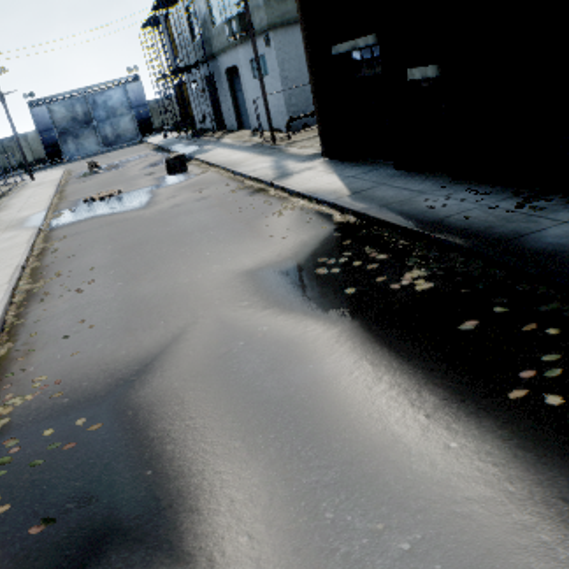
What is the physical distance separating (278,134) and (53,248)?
16895 millimetres

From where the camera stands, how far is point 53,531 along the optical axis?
473cm

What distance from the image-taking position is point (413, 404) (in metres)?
5.57

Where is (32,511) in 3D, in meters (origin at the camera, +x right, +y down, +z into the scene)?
(-2.42, 2.18, 5.03)

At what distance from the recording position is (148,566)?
4166 mm

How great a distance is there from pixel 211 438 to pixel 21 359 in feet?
15.2

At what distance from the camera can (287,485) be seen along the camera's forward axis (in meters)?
4.78

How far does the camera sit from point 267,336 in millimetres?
7694

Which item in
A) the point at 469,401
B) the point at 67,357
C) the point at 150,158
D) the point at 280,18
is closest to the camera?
the point at 469,401

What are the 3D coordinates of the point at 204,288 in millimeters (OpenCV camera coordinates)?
(-1490, 102, 10115)

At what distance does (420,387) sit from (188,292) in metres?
5.38

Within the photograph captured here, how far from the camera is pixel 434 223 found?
10.2m

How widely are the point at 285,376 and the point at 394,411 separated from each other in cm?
149

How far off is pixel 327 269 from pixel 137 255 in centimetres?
574

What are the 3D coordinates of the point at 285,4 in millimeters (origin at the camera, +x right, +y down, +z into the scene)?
(-126, -12968, 27280)

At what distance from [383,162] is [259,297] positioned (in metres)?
8.84

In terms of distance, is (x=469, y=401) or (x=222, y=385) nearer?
(x=469, y=401)

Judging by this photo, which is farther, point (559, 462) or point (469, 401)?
point (469, 401)

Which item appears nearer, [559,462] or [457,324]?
[559,462]

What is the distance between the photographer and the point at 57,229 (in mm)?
19625

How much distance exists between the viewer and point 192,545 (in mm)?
4300

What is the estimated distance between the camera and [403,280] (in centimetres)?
861

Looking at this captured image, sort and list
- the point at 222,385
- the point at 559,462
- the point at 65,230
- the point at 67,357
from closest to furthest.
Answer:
the point at 559,462 < the point at 222,385 < the point at 67,357 < the point at 65,230
